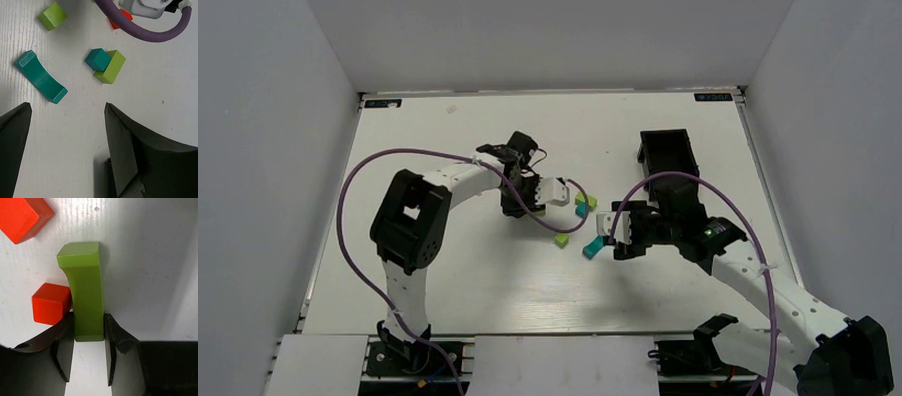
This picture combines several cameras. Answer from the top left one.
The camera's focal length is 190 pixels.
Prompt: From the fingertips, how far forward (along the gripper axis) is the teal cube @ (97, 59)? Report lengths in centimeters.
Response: 12.9

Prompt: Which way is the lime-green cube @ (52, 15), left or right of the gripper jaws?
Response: left

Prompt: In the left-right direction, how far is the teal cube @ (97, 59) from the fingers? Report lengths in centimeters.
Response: right by 3.8

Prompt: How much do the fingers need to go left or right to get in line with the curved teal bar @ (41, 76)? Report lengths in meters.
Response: left by 0.040

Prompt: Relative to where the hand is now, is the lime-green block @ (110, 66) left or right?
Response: right

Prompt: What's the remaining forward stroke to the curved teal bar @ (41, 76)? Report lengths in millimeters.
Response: 91

